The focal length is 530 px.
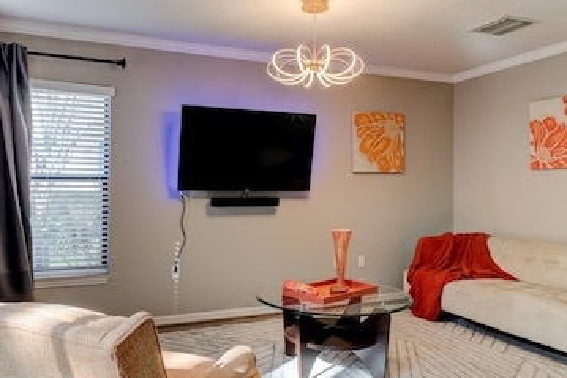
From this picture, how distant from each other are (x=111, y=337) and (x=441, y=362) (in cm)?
287

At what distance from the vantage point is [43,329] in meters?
1.43

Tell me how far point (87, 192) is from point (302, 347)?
2.22 meters

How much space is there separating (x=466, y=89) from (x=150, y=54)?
336cm

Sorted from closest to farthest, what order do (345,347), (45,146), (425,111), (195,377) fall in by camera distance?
(195,377) < (345,347) < (45,146) < (425,111)

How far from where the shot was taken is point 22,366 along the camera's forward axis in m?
1.48

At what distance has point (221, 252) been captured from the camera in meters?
4.71

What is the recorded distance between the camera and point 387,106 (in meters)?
5.50

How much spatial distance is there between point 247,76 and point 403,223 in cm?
226

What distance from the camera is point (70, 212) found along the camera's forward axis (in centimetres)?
421

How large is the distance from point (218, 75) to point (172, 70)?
0.42m

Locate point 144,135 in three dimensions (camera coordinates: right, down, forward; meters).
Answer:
(-1.18, -0.45, 4.40)

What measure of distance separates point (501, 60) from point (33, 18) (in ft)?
13.8

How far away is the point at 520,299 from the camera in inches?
156

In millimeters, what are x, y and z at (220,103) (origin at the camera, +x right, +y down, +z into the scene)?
(-571, -765, 4700)

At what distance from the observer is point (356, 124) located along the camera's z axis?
17.5 feet

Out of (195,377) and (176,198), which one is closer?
(195,377)

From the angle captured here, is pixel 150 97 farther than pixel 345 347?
Yes

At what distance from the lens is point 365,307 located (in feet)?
10.3

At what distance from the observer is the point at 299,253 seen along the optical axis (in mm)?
5045

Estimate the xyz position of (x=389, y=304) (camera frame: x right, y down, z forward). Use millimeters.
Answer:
(637, 697, 3209)

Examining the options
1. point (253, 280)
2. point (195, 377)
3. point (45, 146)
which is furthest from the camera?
point (253, 280)

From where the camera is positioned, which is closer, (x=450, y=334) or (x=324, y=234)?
(x=450, y=334)
